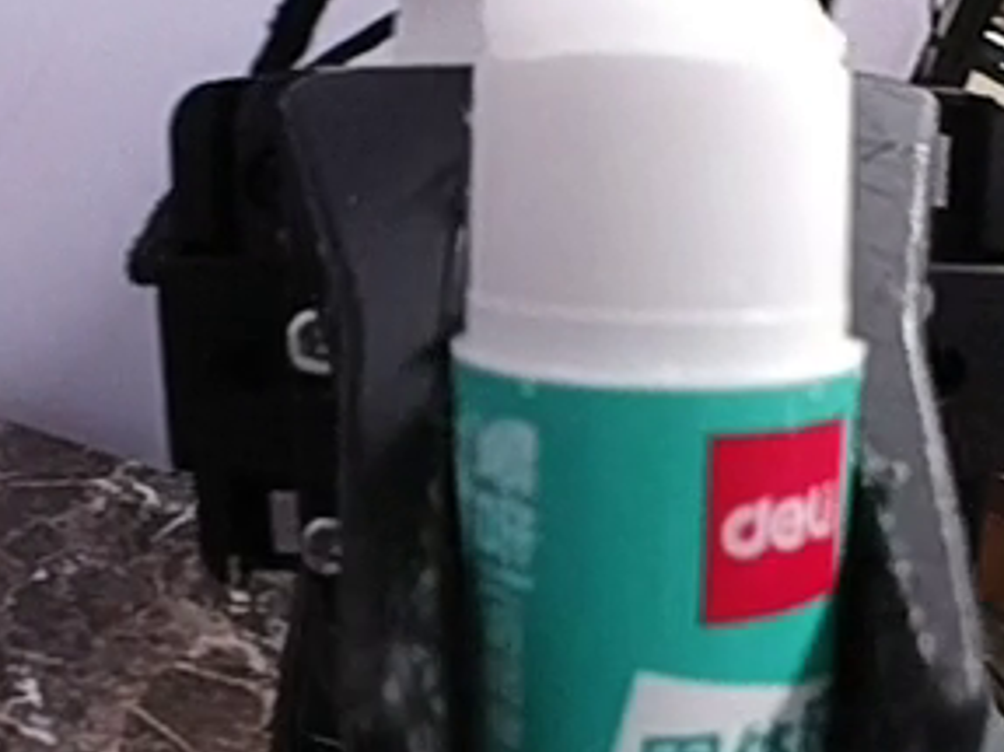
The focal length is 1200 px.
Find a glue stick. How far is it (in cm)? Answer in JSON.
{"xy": [655, 348], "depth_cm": 5.9}
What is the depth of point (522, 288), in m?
0.061
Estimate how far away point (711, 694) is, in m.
0.064
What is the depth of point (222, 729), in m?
0.505
